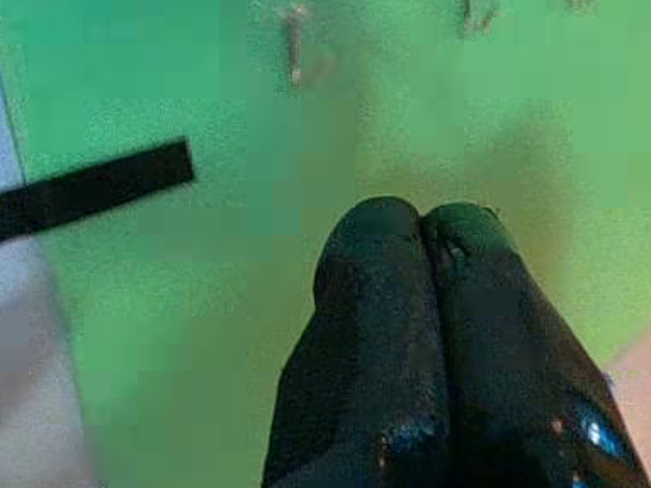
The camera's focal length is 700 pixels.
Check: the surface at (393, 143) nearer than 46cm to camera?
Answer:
yes
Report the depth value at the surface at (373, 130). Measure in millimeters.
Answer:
295mm.
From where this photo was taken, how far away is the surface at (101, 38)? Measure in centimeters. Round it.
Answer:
I'd estimate 21cm.
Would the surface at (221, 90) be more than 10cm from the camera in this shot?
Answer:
yes
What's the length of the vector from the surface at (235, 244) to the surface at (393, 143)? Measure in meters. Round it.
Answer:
0.09m or so.
